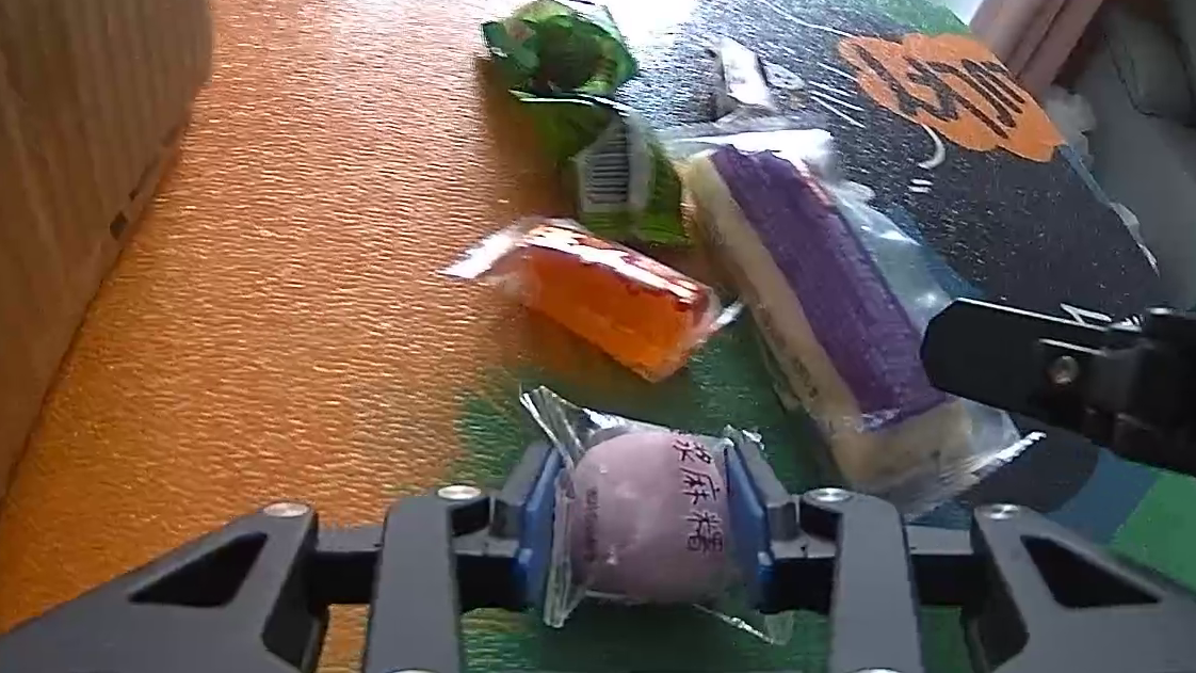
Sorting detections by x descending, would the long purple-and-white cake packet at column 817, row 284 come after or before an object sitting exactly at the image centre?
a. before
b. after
a.
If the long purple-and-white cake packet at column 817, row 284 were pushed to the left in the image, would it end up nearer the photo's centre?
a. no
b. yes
b.
